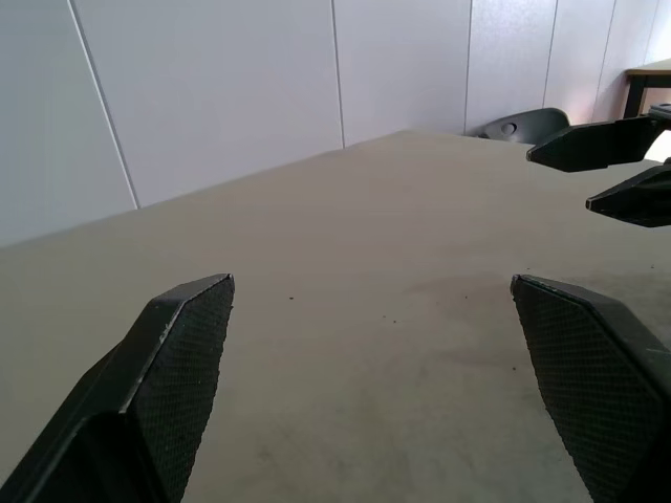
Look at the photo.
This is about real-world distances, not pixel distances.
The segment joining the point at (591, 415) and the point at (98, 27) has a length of 677 mm.
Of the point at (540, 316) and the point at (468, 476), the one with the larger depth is the point at (468, 476).
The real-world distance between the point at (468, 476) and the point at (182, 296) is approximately 171 mm.
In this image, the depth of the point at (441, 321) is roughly 296 mm.
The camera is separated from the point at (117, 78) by 576 mm.
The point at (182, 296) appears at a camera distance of 82 mm.
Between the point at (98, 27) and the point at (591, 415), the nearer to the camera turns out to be the point at (591, 415).
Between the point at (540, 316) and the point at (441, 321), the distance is 210 mm.
